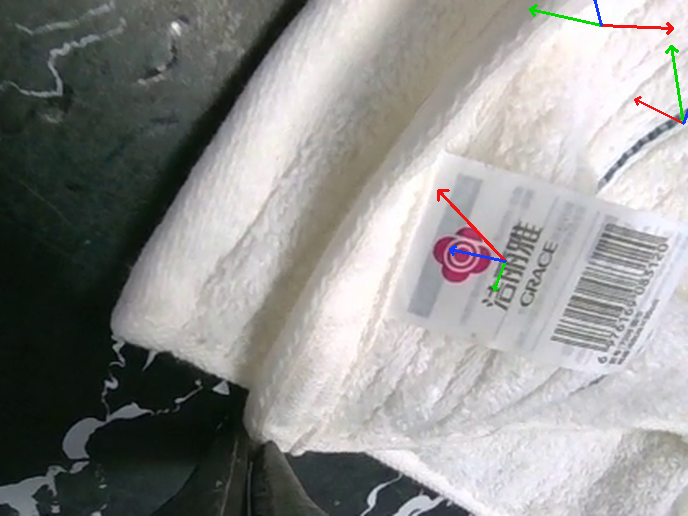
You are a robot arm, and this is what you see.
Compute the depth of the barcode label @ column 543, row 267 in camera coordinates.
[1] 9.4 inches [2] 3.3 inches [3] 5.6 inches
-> 3
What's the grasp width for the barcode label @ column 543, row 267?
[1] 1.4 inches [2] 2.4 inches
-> 1
